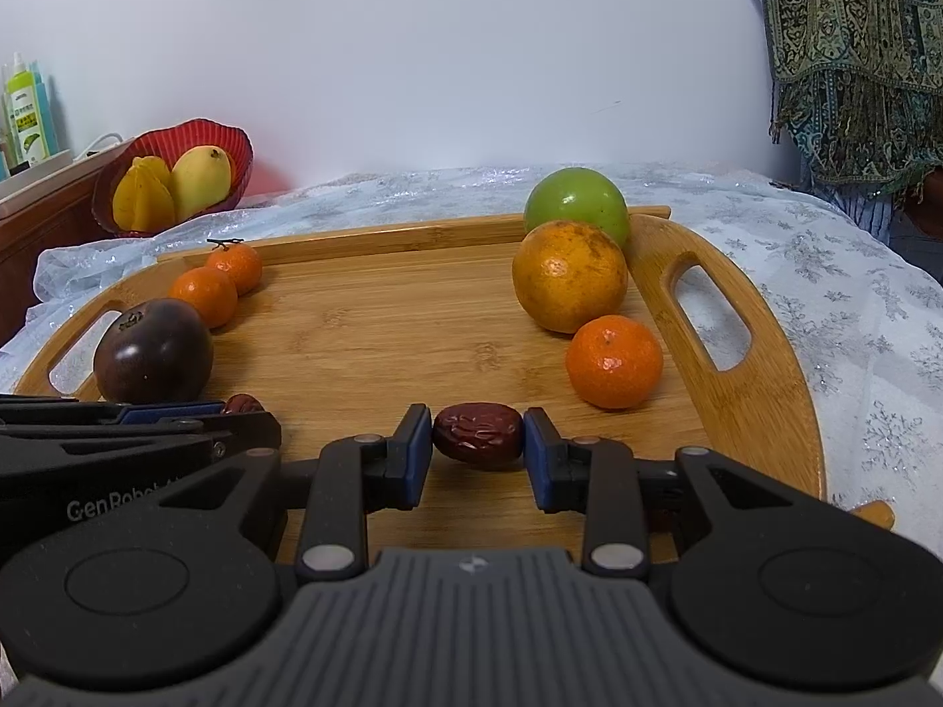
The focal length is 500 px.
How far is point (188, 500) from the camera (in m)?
0.071
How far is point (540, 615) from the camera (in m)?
0.047
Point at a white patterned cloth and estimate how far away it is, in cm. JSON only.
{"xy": [888, 378], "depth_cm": 17.9}
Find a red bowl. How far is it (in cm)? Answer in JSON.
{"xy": [176, 141], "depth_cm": 56.1}
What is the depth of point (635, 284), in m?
0.260
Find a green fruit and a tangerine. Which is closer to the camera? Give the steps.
Green fruit: at (574, 192), depth: about 24.7 cm
Tangerine: at (615, 363), depth: about 17.0 cm
Comparison: 17.0 < 24.7
Closer to the camera: tangerine
